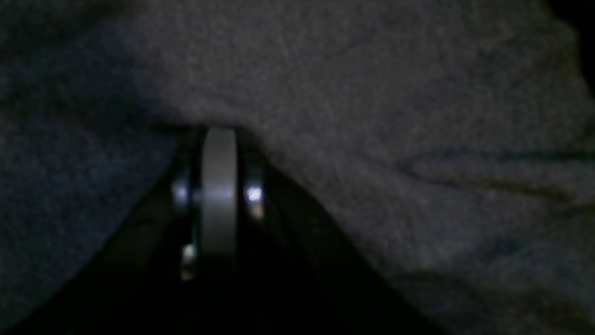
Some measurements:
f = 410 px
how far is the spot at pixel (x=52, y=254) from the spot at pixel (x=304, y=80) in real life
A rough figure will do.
About 8 cm
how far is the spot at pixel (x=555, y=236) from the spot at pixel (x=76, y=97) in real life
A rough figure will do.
About 14 cm
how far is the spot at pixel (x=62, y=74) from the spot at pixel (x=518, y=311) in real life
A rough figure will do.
About 14 cm
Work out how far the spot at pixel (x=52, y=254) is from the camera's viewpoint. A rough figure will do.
About 10 cm
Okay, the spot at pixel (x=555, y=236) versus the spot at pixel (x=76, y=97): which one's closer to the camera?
The spot at pixel (x=76, y=97)
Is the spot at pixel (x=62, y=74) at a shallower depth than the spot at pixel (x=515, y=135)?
Yes
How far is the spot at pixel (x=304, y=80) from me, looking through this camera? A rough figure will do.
About 12 cm
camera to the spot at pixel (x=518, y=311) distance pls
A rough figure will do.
About 12 cm
